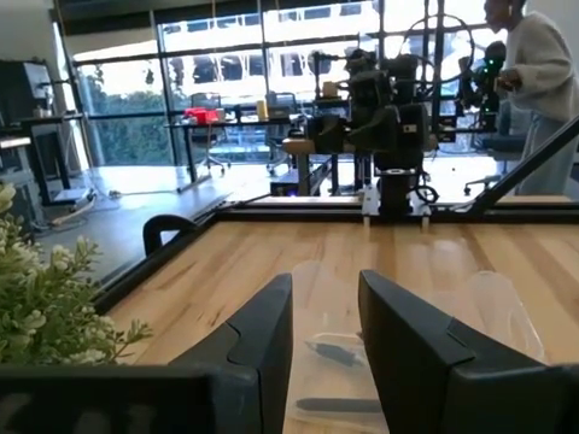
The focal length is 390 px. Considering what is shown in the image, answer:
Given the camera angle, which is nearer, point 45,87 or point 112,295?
point 112,295

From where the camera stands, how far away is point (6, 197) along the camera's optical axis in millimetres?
190

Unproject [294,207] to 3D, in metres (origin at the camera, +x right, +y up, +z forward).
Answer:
(0.011, 0.019, 0.838)

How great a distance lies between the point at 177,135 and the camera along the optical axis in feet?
14.884

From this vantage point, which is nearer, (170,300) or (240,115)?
(170,300)

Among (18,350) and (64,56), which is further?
(64,56)

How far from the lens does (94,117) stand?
4.637m

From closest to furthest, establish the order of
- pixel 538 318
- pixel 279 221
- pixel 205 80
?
1. pixel 538 318
2. pixel 279 221
3. pixel 205 80

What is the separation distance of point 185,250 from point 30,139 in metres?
3.235

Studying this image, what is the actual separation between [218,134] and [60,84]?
1772 millimetres

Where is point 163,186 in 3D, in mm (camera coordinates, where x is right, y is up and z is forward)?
(-1383, 336, 4274)

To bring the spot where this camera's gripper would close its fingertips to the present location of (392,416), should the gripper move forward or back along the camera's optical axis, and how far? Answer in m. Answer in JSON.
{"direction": "back", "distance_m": 0.029}

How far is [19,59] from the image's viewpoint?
13.179 ft

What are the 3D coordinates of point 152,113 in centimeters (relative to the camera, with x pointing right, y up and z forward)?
(-159.3, 119.8, 453.1)

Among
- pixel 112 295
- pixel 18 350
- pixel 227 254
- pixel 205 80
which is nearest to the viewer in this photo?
pixel 18 350

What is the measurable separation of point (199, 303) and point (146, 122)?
4.519 metres

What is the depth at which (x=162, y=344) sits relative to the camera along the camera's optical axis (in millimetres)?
419

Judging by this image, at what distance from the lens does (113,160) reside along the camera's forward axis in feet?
15.609

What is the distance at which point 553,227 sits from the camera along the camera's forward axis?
0.683 metres

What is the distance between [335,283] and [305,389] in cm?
20.5

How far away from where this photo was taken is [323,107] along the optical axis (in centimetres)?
323.9

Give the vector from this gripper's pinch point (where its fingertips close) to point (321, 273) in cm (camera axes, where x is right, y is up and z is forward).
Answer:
(3.6, -6.1, 45.3)

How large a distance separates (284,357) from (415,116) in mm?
516

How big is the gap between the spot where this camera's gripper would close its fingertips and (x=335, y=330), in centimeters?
33.8

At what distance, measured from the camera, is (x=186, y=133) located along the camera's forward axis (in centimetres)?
446.8

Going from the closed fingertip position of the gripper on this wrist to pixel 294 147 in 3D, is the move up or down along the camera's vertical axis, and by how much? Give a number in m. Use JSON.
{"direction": "up", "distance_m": 0.375}

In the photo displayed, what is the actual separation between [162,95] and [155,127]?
368 millimetres
